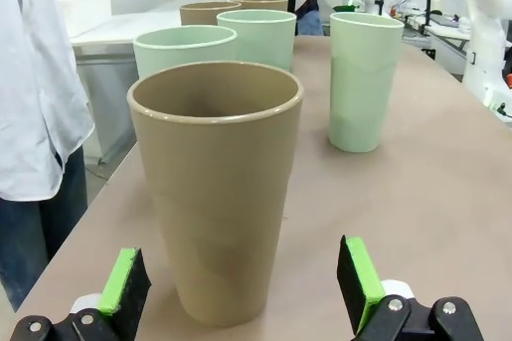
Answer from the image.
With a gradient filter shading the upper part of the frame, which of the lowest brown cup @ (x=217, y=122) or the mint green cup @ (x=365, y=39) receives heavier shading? The mint green cup.
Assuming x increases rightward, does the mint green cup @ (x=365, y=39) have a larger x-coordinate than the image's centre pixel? Yes.
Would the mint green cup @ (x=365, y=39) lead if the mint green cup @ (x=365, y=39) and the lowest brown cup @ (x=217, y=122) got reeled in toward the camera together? No.
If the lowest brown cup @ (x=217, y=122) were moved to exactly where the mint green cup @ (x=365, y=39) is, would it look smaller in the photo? Yes.
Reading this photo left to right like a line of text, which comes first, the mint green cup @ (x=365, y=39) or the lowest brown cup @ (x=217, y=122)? The lowest brown cup.
